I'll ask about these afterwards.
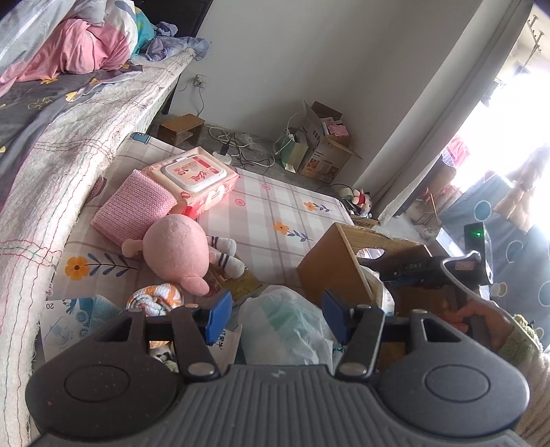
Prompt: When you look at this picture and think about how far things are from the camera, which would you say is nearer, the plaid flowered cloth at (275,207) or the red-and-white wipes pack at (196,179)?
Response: The red-and-white wipes pack is closer to the camera.

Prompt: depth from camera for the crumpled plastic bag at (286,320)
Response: Somewhere near 0.8 feet.

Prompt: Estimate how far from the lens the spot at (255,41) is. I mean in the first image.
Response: Estimated at 4.5 feet.

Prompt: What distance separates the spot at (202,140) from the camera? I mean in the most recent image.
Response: 5.0 feet or so.

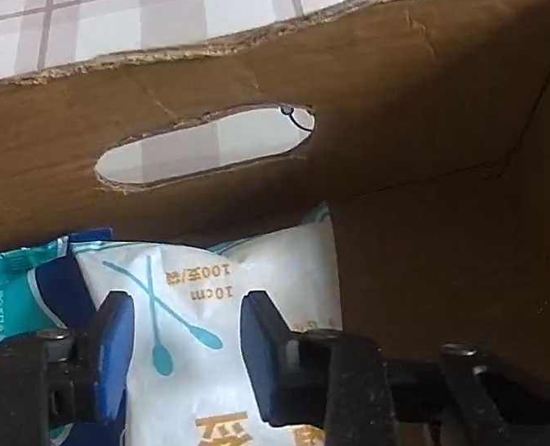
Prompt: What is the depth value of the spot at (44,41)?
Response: Depth: 1.0 feet.

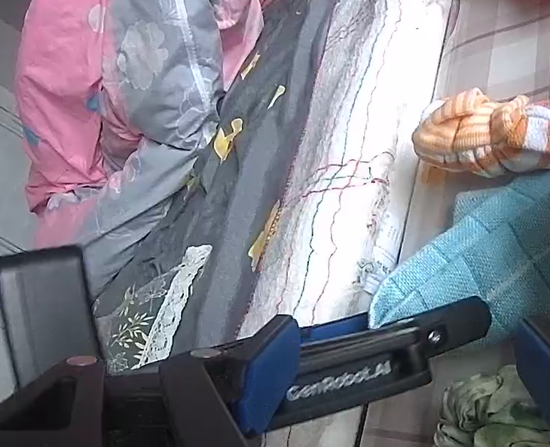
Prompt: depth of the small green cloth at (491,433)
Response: Roughly 0.7 feet.

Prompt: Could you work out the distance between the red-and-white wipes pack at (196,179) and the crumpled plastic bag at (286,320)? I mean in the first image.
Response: It comes to 0.9 feet.

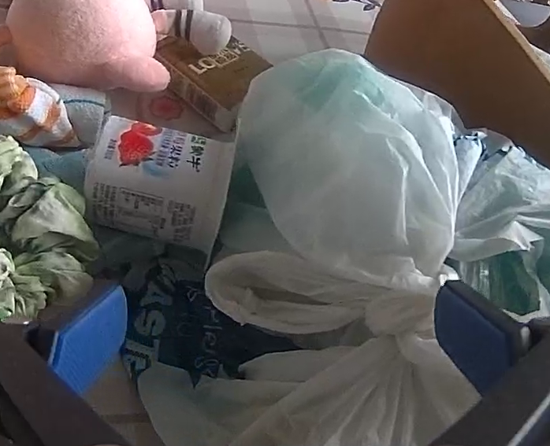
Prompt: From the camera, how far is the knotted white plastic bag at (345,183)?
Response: Looks like 0.7 feet.

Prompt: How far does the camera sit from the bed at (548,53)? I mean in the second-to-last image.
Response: 1.1 feet.

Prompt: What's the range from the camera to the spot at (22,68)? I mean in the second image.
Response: 1.0 feet.

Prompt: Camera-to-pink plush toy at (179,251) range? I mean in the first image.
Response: Roughly 0.9 feet from the viewpoint.

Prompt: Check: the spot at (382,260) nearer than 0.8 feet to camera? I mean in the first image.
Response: No

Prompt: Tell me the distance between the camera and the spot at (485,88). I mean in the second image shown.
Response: Maybe 0.6 feet.

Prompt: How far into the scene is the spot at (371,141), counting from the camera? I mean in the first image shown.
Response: 5.3 feet.

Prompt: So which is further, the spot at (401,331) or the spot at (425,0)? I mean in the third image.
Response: The spot at (425,0) is the farther one.

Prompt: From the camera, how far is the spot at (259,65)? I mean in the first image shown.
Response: Estimated at 5.0 feet.

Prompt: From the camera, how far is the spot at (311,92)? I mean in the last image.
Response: About 0.8 feet from the camera.

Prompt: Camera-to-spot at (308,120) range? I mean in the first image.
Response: Roughly 5.9 feet.

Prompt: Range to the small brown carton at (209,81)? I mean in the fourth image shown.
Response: Depth: 1.1 feet.

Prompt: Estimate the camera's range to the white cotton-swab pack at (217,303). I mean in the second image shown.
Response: The depth is 0.6 feet.

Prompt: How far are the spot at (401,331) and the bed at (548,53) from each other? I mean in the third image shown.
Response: ~0.8 feet

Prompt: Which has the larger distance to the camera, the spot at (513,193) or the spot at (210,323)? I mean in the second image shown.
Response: Looks like the spot at (513,193).

